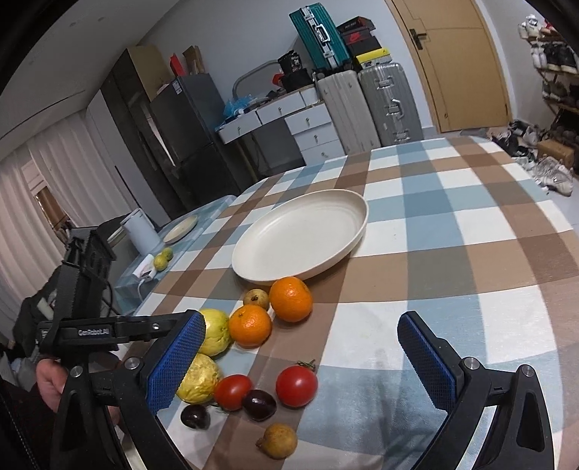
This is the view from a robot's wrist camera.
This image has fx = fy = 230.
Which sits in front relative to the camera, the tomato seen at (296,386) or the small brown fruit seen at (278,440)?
The small brown fruit
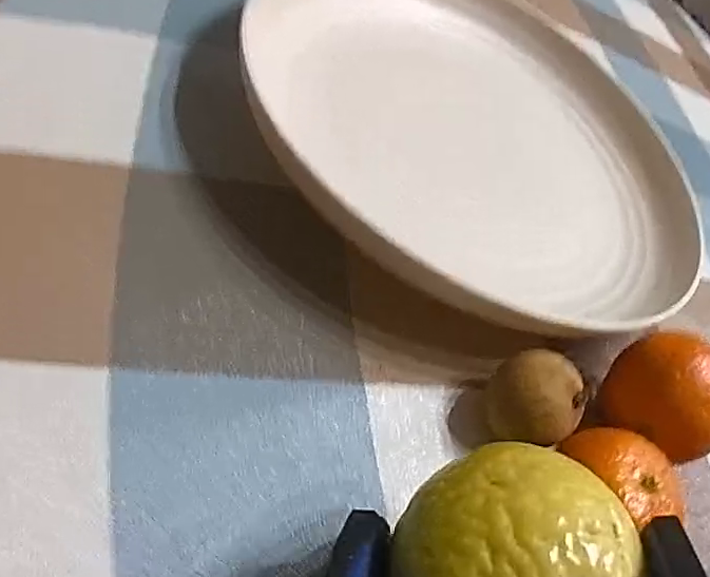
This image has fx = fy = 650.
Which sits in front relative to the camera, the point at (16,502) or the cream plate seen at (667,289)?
The point at (16,502)
